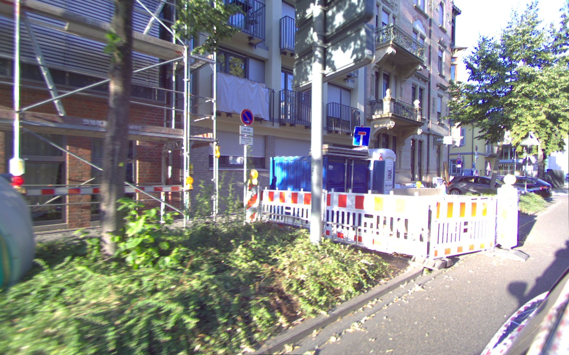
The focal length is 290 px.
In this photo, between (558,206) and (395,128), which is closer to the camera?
(558,206)

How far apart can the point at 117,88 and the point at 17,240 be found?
5.13 meters

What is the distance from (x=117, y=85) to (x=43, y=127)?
14.0ft

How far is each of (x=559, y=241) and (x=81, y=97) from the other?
1186 cm

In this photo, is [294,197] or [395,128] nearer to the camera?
[294,197]

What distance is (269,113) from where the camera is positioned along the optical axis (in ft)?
36.8

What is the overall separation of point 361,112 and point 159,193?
10910mm

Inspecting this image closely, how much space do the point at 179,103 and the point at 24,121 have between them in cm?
362

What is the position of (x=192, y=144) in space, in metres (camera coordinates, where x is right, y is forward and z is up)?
(-2.68, 8.96, 0.87)

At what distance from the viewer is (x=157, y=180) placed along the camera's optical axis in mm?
8764

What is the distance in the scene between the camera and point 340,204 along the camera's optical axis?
6.04 m

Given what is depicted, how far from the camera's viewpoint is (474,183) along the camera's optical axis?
17.2m

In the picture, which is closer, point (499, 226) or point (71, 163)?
point (499, 226)

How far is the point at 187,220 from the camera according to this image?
869 cm

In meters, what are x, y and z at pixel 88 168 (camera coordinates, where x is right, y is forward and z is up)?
(-4.91, 7.50, 0.14)

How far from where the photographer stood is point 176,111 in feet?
29.9

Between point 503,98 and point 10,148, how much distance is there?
17.9 metres

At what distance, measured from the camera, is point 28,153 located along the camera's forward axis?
23.2ft

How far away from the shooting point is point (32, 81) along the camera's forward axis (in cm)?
610

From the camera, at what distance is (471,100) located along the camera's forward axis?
14.4 meters

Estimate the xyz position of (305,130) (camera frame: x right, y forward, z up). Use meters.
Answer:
(1.09, 12.81, 1.81)

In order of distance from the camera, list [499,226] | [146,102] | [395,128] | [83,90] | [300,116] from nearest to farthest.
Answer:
1. [499,226]
2. [83,90]
3. [146,102]
4. [300,116]
5. [395,128]

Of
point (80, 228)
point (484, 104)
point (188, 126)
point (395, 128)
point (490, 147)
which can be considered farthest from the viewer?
point (490, 147)
